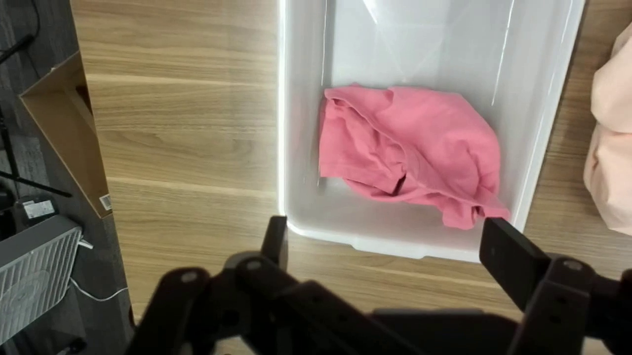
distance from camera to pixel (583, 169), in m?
about 0.434 meters
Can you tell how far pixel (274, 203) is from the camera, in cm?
about 54.7 centimeters
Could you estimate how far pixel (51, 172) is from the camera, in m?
about 1.621 meters
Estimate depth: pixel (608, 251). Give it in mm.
about 458 millimeters
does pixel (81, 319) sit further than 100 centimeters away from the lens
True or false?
true
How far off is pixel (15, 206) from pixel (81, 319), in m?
about 0.673 meters
